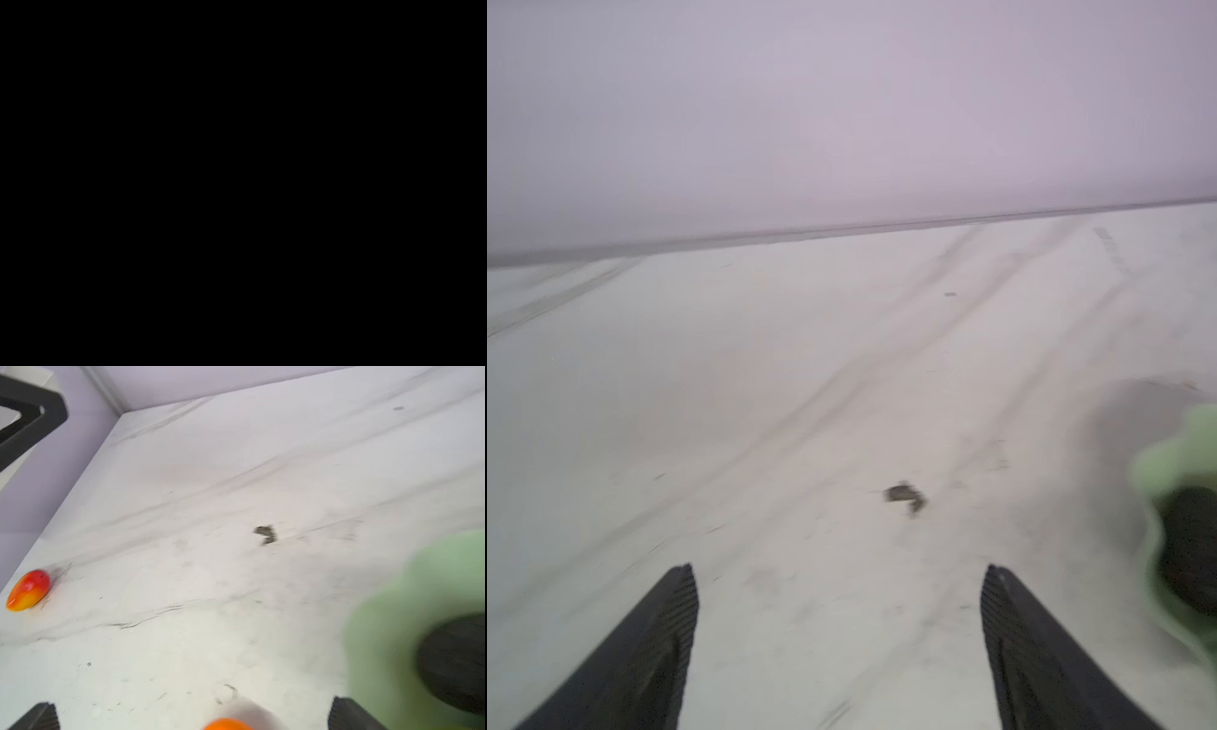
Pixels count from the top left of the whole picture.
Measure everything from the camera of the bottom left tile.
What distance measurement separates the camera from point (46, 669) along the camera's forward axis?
0.372 m

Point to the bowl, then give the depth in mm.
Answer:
(475,575), 226 mm

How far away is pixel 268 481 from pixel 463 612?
24.3 centimetres

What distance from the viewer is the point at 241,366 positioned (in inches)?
21.00

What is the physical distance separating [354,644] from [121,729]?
0.250 metres

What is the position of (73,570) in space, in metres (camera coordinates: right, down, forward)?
(-0.302, 0.037, 0.468)

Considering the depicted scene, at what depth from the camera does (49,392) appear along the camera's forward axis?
0.537ft

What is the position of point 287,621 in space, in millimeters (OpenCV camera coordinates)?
(41, 66, 294)

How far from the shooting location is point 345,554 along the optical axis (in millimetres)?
310

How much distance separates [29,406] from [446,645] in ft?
0.936

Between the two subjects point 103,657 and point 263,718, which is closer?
point 263,718

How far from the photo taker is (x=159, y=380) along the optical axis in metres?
0.627

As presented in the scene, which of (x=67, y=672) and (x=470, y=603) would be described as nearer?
(x=470, y=603)

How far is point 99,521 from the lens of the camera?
0.512 m

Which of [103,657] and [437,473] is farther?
[103,657]

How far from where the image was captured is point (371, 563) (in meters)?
0.296

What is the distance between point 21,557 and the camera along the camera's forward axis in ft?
1.928

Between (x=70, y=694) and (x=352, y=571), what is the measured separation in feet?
1.175
